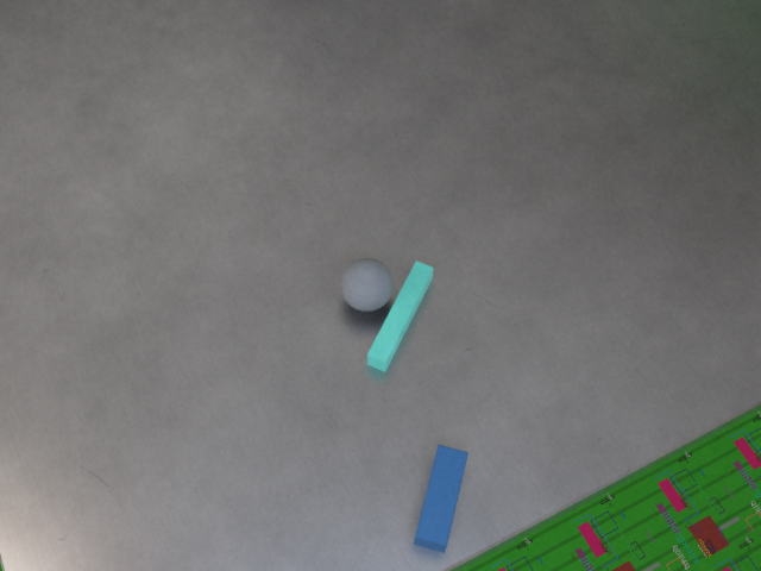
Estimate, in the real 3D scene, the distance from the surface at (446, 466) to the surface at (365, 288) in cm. 13.8
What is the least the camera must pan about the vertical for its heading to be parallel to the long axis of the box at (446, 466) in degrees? 14
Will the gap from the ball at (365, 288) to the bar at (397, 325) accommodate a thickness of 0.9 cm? No.
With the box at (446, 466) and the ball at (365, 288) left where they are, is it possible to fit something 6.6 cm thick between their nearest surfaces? Yes.
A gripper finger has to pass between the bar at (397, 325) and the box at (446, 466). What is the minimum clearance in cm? 7.0
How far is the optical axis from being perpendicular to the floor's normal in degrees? 60
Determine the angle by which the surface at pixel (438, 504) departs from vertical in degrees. 90
